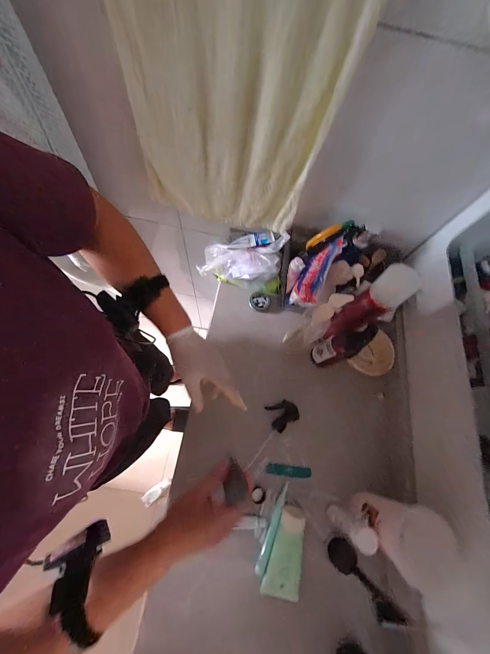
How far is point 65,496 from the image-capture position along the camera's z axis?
0.220 metres

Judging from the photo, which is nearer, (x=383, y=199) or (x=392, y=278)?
(x=392, y=278)

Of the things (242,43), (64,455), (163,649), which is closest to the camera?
(64,455)

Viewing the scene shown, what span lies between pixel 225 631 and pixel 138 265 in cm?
65.6

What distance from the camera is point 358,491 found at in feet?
1.454

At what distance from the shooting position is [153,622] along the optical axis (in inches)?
17.06

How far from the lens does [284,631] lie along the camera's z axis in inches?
16.93

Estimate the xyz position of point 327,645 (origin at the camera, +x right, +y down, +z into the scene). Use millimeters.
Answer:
(139, 539, 408)

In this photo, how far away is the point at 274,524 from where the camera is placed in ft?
1.440

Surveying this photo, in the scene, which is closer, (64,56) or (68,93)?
(64,56)

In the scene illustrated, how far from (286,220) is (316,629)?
2.564 ft

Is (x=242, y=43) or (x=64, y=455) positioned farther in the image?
(x=242, y=43)

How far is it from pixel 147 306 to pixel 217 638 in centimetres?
59.5

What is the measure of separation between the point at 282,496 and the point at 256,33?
750 millimetres

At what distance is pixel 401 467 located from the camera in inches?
17.05

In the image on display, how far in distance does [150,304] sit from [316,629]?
63.8 cm

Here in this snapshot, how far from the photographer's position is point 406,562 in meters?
0.359

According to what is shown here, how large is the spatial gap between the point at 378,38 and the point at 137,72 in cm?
39.2

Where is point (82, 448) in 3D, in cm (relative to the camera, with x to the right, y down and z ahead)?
(-15.6, 11.7, 23.2)

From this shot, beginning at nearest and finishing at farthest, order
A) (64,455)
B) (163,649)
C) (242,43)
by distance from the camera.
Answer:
1. (64,455)
2. (242,43)
3. (163,649)

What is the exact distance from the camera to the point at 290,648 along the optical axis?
41.2cm

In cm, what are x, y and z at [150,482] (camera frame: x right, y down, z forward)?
(-43.8, 72.3, 112.1)

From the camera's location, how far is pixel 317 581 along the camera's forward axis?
0.481m
